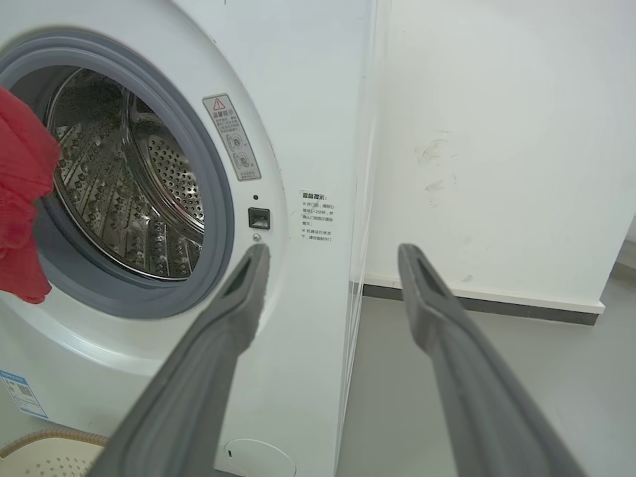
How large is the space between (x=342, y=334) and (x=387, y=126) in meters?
0.647

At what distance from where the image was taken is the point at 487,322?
0.920 metres

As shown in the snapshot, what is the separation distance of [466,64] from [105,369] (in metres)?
0.939

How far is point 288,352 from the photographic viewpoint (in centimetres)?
38.8

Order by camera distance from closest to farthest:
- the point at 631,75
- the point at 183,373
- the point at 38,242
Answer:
the point at 183,373
the point at 38,242
the point at 631,75

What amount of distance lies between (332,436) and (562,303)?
32.10 inches

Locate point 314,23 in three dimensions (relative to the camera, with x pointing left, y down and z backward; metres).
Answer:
(0.003, -0.163, -0.243)

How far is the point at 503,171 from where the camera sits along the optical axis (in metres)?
0.814

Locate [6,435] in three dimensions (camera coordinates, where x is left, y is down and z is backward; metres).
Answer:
(0.594, 0.377, -0.603)

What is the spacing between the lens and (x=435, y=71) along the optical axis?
0.770 m

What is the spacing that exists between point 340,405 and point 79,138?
620 millimetres

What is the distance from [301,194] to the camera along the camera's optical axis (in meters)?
0.301

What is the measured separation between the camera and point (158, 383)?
0.065 meters

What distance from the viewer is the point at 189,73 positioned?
0.970 feet

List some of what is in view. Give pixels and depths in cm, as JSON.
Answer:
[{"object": "cream basket", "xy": [38, 457], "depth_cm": 46.4}, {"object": "white washing machine", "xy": [317, 132], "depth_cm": 27.6}]

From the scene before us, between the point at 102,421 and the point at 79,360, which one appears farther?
the point at 102,421

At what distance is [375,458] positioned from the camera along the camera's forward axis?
586 mm

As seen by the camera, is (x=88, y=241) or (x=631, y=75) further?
(x=631, y=75)
